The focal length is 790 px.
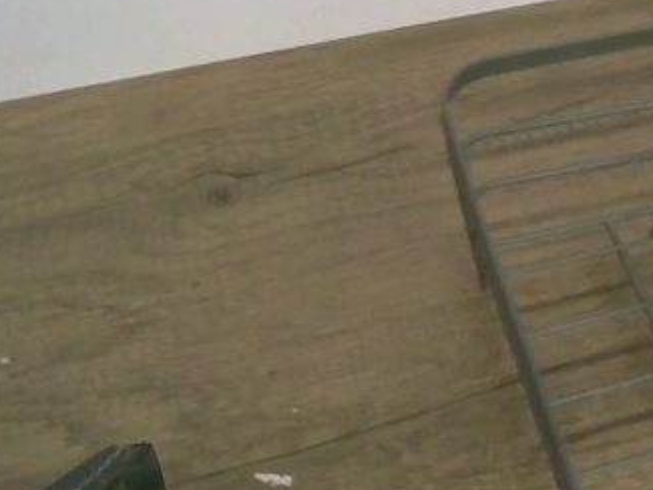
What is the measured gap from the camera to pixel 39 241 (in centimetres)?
40.0

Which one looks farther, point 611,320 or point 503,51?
point 503,51

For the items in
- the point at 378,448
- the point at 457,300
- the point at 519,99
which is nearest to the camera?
the point at 378,448

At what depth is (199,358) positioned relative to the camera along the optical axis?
0.360 meters

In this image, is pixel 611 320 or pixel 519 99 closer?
pixel 611 320

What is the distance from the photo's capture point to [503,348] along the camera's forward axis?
0.344m

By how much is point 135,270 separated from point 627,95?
270 mm

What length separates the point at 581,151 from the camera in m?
0.393

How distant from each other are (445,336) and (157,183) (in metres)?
0.166

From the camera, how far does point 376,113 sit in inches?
16.56

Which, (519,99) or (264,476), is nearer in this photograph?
(264,476)

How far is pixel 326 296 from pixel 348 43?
0.532 feet

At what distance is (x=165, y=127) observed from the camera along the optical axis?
16.93 inches

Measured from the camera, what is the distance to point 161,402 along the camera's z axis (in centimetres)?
35.1

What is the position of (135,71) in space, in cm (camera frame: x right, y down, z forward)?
(-10.4, -9.6, 44.9)

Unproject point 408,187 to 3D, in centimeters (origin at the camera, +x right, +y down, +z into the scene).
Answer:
(4.2, -2.9, 39.3)

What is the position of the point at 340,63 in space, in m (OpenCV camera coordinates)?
(0.008, -0.102, 0.442)

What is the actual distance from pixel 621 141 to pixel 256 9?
207 mm

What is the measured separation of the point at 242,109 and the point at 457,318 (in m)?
0.167

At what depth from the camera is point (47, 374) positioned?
364mm

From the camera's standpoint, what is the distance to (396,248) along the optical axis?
37.7cm

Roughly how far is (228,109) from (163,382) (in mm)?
154

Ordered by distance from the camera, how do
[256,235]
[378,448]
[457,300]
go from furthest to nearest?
[256,235]
[457,300]
[378,448]
